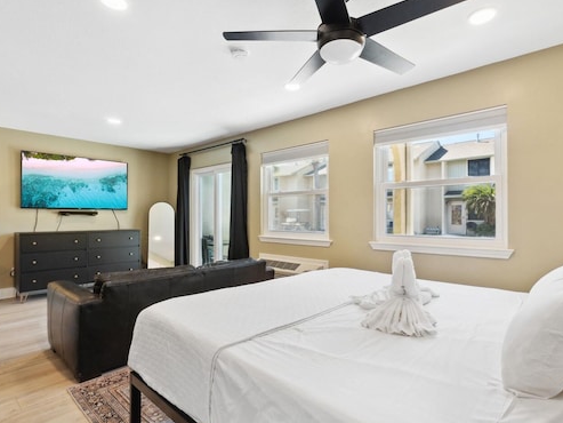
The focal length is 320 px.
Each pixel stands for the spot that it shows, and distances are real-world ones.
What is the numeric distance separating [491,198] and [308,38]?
2.09m

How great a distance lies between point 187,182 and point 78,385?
156 inches

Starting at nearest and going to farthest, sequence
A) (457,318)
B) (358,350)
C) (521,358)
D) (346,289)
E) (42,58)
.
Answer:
(521,358) < (358,350) < (457,318) < (346,289) < (42,58)

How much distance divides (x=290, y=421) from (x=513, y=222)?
8.12ft

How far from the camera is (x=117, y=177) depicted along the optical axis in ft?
18.6

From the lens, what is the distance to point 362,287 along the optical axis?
2.15 meters

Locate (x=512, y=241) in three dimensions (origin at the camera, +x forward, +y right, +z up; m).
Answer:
(2.49, 1.85, -0.24)

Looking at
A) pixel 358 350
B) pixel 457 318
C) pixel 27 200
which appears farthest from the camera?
pixel 27 200

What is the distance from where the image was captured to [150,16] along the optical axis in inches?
81.8

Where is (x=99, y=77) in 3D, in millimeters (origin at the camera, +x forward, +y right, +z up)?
(2973, -1625, 1203)

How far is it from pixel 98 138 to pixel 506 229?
5656 mm

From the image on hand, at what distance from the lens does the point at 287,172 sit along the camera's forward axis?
4385mm

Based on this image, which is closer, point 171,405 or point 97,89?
point 171,405

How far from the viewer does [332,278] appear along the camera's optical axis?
2.43 metres

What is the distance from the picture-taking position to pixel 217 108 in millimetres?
3733

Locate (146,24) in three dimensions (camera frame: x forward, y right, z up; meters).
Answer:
(2.16, -0.88, 1.22)

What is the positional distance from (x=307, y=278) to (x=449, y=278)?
137cm

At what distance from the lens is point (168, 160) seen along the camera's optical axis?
6407mm

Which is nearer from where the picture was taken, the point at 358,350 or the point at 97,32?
the point at 358,350

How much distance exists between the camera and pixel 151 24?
2161 mm

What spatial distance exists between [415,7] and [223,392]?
5.92 ft

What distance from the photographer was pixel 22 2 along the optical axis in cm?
198

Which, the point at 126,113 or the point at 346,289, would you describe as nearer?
the point at 346,289
